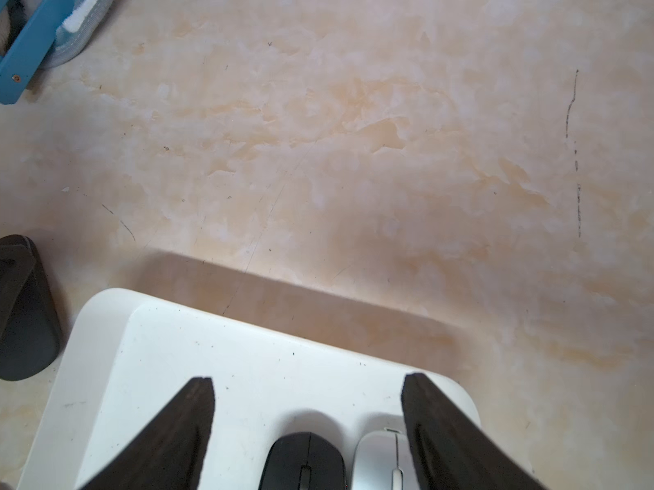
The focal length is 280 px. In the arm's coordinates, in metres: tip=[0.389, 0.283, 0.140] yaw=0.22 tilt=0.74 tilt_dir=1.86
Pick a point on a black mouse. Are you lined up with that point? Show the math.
Black mouse: at (305, 465)
Spot straight below the gripper: (313, 357)
Offset right in the image ≈ -0.004 m
Offset up in the image ≈ -0.060 m
Image right, in the arm's axes = (cos(yaw), sin(yaw)) = (cos(0.22), sin(0.22)) = (0.976, 0.218)
Image up, in the arm's axes = (-sin(yaw), cos(yaw)) = (-0.218, 0.976)
Move = offset right × image right + offset up × image up = -0.004 × (0.976, 0.218) + (-0.060) × (-0.218, 0.976) = (0.009, -0.059) m
Goal = tip + move = (0.389, 0.283) + (0.009, -0.059) = (0.398, 0.224) m
Length of the move = √(0.009² + (-0.059)²) = 0.060 m
Lined up (within 0.02 m)? 0.060 ≥ 0.02, so no
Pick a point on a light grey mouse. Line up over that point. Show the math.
Light grey mouse: at (384, 470)
Spot straight below the gripper: (313, 357)
Offset right in the image ≈ 0.046 m
Offset up in the image ≈ -0.061 m
Image right, in the arm's axes = (cos(yaw), sin(yaw)) = (cos(0.22), sin(0.22)) = (0.976, 0.218)
Image up, in the arm's axes = (-sin(yaw), cos(yaw)) = (-0.218, 0.976)
Move = offset right × image right + offset up × image up = 0.046 × (0.976, 0.218) + (-0.061) × (-0.218, 0.976) = (0.058, -0.050) m
Goal = tip + move = (0.389, 0.283) + (0.058, -0.050) = (0.447, 0.233) m
Length of the move = √(0.058² + (-0.050)²) = 0.077 m
Lined up before moving (within 0.02 m)? 0.077 ≥ 0.02, so no
